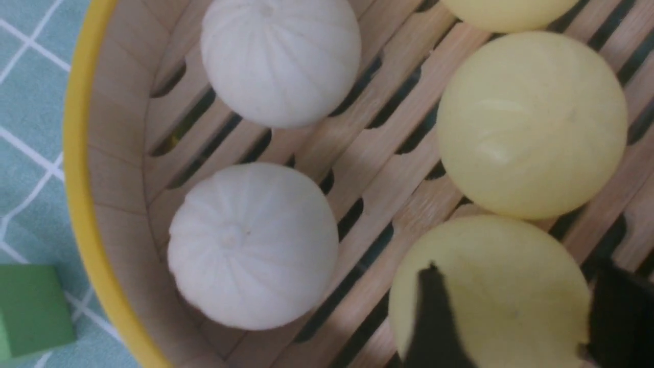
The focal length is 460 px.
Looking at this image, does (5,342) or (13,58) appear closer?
(5,342)

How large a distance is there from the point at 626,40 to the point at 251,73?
0.14 meters

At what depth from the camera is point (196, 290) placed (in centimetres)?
15.1

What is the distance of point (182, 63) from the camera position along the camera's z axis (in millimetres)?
198

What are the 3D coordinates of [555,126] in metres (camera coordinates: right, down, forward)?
(0.066, -0.020, 0.140)

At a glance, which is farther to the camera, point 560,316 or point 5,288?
point 5,288

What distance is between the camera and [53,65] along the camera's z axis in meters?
0.26

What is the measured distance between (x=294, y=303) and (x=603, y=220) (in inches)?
4.31

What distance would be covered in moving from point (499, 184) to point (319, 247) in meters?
0.06

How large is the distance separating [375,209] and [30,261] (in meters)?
0.18

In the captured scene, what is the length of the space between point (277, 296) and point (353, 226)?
4.5cm

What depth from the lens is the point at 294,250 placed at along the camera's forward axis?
147 mm

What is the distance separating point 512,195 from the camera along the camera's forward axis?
0.493 ft

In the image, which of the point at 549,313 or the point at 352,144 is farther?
the point at 352,144

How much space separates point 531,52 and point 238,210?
0.11m

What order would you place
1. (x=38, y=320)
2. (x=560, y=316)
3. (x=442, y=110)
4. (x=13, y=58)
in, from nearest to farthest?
(x=560, y=316), (x=442, y=110), (x=38, y=320), (x=13, y=58)

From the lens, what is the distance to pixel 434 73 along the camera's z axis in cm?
18.1

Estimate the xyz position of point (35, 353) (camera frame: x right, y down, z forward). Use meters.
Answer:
(-0.128, 0.069, 0.198)

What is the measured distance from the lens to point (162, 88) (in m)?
0.20

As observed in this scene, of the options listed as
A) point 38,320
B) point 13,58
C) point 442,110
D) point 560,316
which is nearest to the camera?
point 560,316

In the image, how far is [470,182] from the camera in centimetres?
15.6

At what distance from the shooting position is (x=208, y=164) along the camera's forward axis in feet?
0.64

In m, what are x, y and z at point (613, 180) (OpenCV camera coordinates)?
(0.097, -0.004, 0.163)
